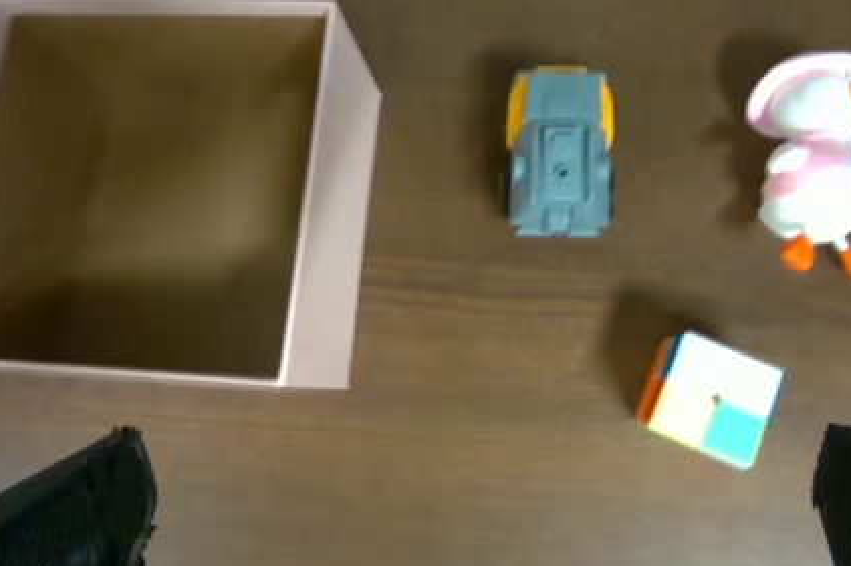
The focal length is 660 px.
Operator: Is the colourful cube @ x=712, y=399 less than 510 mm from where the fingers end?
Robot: Yes
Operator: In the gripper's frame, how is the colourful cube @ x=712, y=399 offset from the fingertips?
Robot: Right 116 mm / down 134 mm / forward 179 mm
